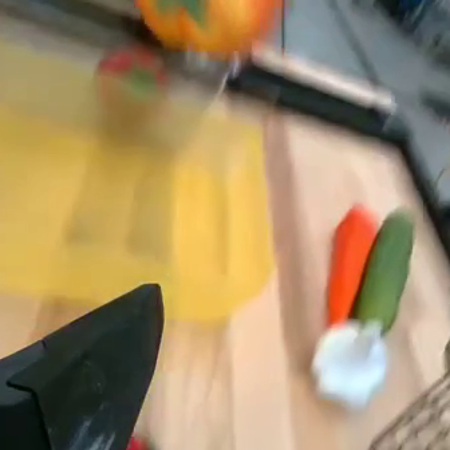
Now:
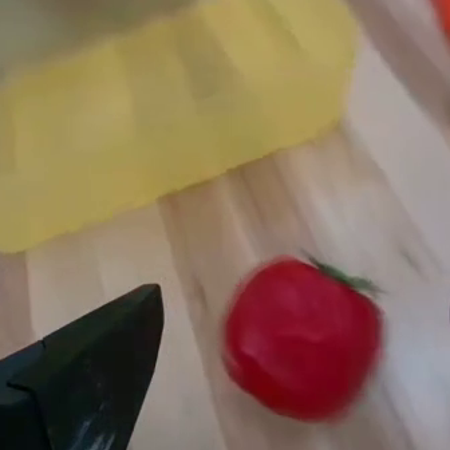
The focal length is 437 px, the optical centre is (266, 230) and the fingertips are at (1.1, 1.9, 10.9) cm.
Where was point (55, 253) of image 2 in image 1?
out of view
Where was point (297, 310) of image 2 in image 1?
out of view
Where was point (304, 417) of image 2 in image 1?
out of view
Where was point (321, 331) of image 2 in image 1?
out of view
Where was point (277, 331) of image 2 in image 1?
out of view
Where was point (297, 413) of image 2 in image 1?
out of view
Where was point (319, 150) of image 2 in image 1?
[195, 336]
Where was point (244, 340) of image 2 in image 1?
out of view
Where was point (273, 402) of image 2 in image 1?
out of view
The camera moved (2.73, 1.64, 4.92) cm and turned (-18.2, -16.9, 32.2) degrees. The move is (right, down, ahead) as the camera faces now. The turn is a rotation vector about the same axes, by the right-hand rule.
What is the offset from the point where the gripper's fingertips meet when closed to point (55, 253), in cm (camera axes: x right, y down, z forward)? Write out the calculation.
Match in image 1: out of view, so can't triangulate
Estimated depth ~ 26.5 cm
Right of the camera = (x - centre x) * depth / focal length = (55 - 266) * 26.5 / 437 = -12.8 cm
Down from the camera = (y - centre y) * depth / focal length = (253 - 230) * 26.5 / 437 = 1.4 cm
From the fingertips = (right, down, depth) - fingertips = (-12.8, 1.4, 26.5) - (1.1, 1.9, 10.9) = (-13.9, -0.5, 15.6) cm
Between the fingers? no
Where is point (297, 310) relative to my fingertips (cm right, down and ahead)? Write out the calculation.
Match in image 1: out of view, so can't triangulate
Estimated depth ~ 16.6 cm
Right of the camera = (x - centre x) * depth / focal length = (297 - 266) * 16.6 / 437 = 1.2 cm
Down from the camera = (y - centre y) * depth / focal length = (310 - 230) * 16.6 / 437 = 3.0 cm
From the fingertips = (right, down, depth) - fingertips = (1.2, 3.0, 16.6) - (1.1, 1.9, 10.9) = (0.1, 1.1, 5.7) cm
Between the fingers? no
